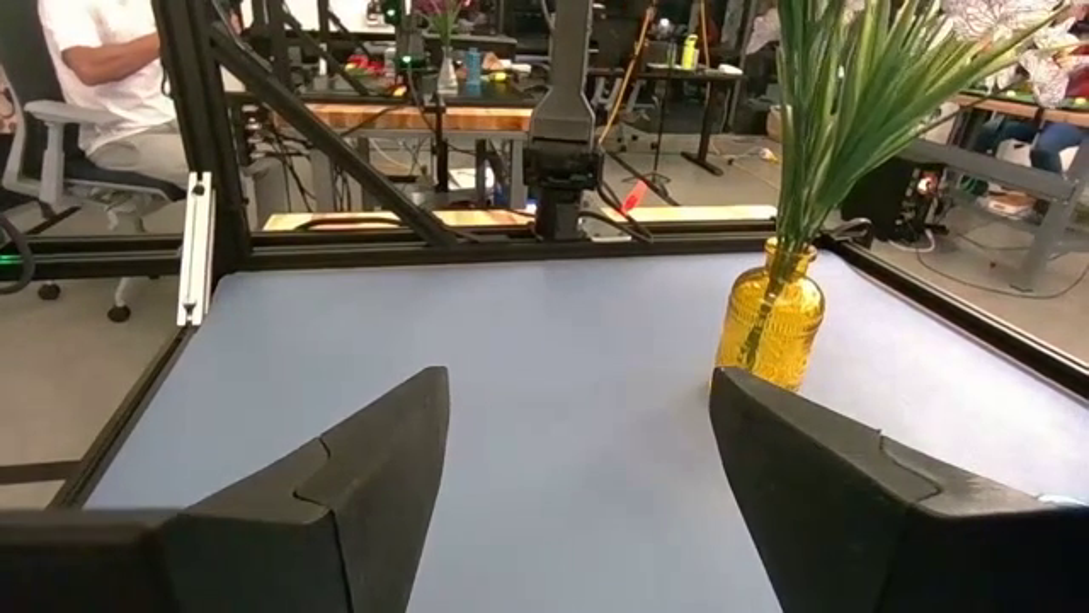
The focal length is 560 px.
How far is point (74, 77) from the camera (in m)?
1.801
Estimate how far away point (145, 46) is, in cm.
178.2
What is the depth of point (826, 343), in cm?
52.3
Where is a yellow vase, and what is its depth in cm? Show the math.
Position in the image: (776, 298)
Edges: (730, 295), (819, 324)
Size in the image = sqrt((819 - 730)^2 + (324 - 295)^2) = 94 px
Actual size: about 6.3 cm
Distance from the camera = focal length * actual size / size in the image = 560 * 6.3 / 94 = 37.5 cm
